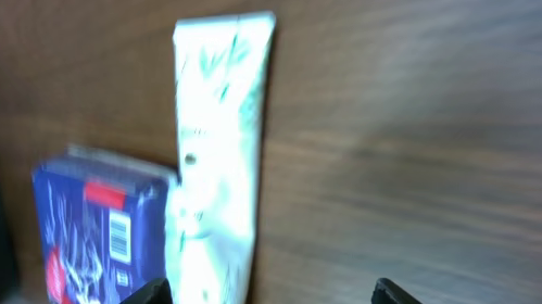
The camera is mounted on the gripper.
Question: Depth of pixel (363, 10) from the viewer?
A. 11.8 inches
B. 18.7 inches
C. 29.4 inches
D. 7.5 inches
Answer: D.

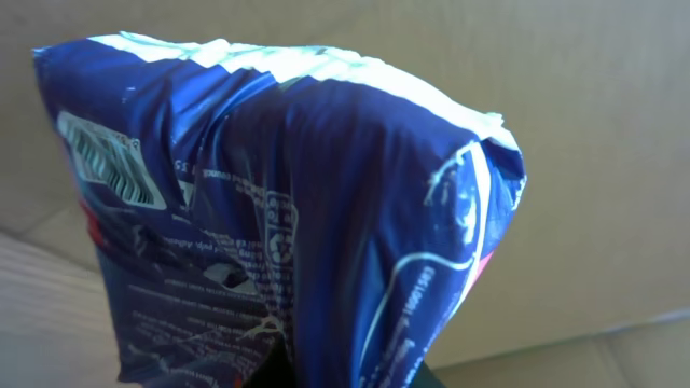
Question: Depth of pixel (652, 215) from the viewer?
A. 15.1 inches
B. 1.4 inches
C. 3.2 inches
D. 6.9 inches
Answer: A.

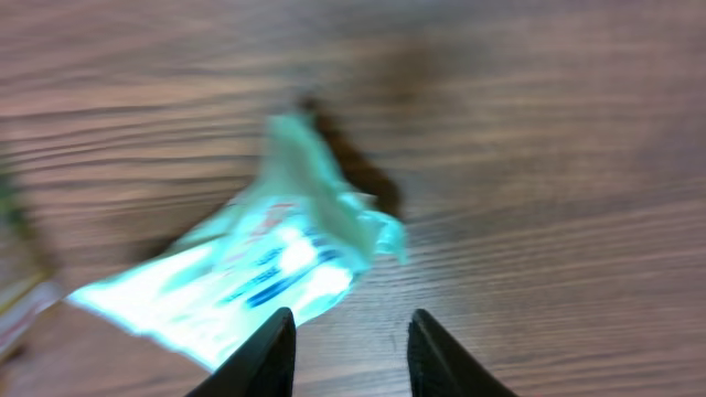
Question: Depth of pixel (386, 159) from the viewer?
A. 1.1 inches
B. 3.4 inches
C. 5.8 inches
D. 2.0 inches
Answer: C.

